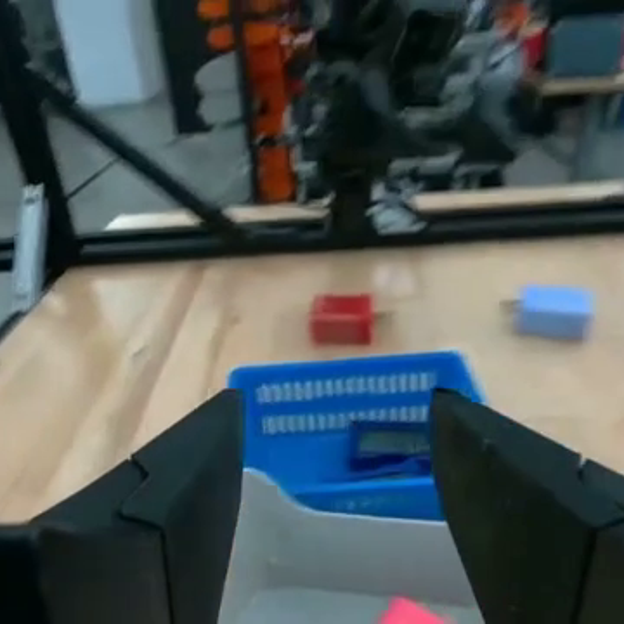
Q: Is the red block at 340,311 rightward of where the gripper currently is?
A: yes
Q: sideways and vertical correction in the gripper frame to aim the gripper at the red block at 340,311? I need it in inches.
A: right: 1.6 in, then down: 4.3 in
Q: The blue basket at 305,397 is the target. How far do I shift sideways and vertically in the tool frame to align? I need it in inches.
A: right: 0.2 in, then down: 4.9 in
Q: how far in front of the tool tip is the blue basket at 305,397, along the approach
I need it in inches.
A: 9.1 in
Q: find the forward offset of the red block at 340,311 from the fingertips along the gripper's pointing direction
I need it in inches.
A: 14.0 in
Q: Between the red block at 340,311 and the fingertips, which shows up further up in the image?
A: the red block at 340,311
